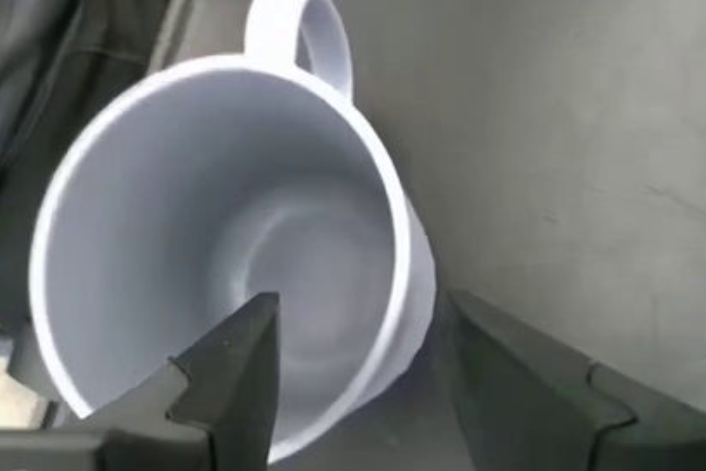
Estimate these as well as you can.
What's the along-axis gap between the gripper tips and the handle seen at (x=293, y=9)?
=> 0.050 meters
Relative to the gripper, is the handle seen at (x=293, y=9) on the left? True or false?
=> true
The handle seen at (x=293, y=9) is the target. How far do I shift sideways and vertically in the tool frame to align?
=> 0.014 meters to the left, 0.055 meters up
